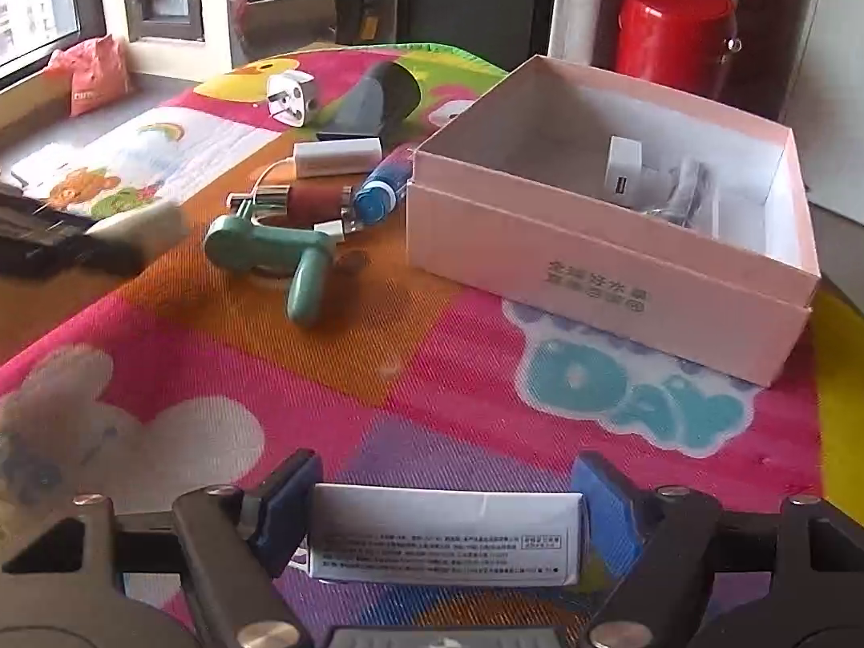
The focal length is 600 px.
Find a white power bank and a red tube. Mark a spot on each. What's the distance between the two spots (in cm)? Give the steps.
White power bank: pixel (338, 155), depth ≈ 40.1 cm
Red tube: pixel (310, 200), depth ≈ 37.1 cm
Difference across the image ≈ 4.0 cm
Depth difference = 40.1 - 37.1 = 3.0 cm
Total distance = √(difference across the image² + depth difference²) = √(4.0² + 3.0²) = 5.0 cm
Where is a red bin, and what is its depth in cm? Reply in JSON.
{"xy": [675, 27], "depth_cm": 104.4}
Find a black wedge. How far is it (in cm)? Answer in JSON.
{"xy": [378, 99], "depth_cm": 43.2}
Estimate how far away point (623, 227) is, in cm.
26.4
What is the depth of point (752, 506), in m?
0.231
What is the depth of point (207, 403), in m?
0.258
